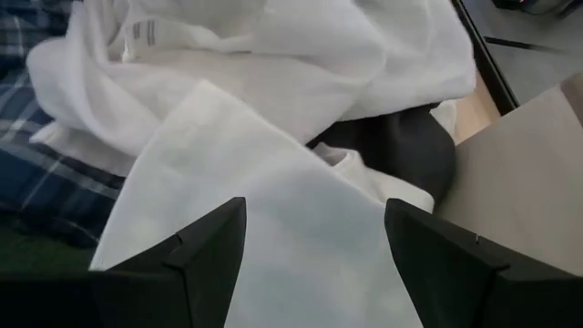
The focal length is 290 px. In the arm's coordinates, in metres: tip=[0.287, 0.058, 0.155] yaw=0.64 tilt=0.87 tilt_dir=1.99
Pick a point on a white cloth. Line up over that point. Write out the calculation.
White cloth: at (301, 229)
Going straight down, the gripper lands at: (305, 226)
Error right in the picture ≈ -0.001 m
Error up in the picture ≈ -0.001 m
Picture right, in the arm's axes = (cos(yaw), sin(yaw)) = (cos(0.64), sin(0.64)) = (0.802, 0.597)
Picture up, in the arm's axes = (-sin(yaw), cos(yaw)) = (-0.597, 0.802)
Move = error right × picture right + error up × picture up = -0.001 × (0.802, 0.597) + (-0.001) × (-0.597, 0.802) = (0.000, -0.001) m
Goal = tip + move = (0.287, 0.058) + (0.000, -0.001) = (0.287, 0.057) m
Distance to move = √(0.000² + (-0.001)²) = 0.001 m
Already lined up (within 0.02 m)? 0.001 < 0.02, so yes
